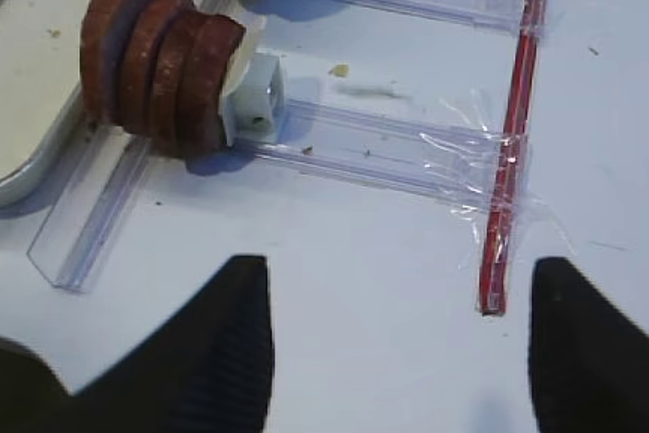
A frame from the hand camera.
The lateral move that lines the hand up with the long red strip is 3.8 cm right.
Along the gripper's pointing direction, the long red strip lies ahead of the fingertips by 15.1 cm.
